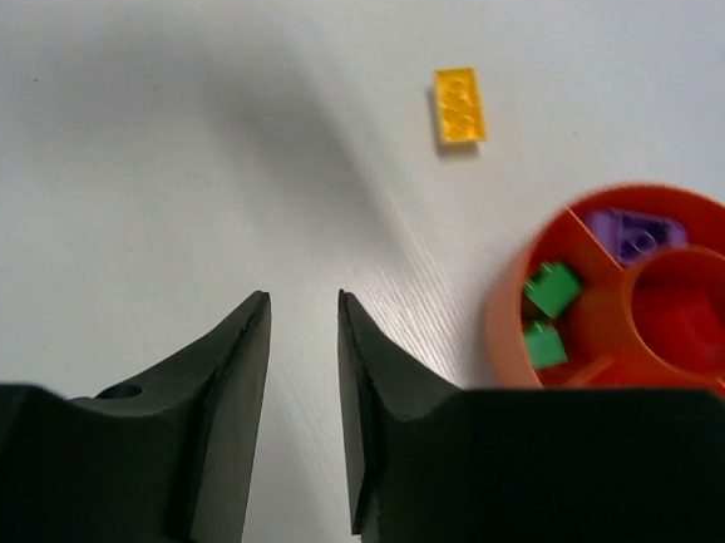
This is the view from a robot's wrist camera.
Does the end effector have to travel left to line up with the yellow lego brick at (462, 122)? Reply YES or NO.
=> NO
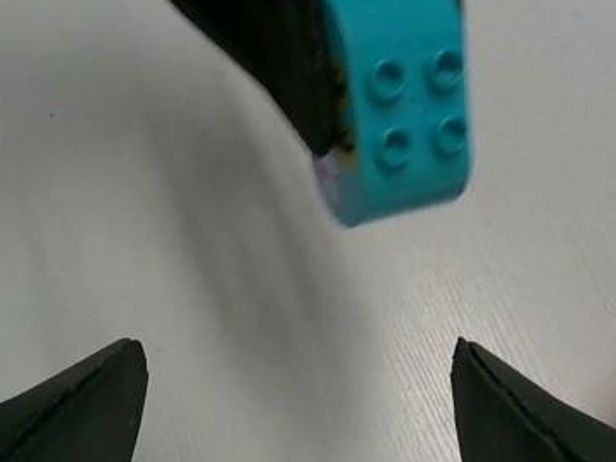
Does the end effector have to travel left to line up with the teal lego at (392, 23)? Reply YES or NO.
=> NO
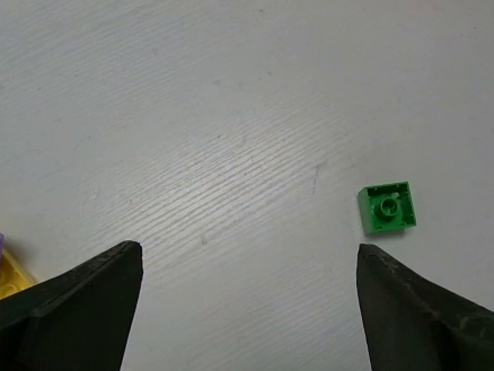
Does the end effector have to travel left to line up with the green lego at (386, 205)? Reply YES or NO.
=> NO
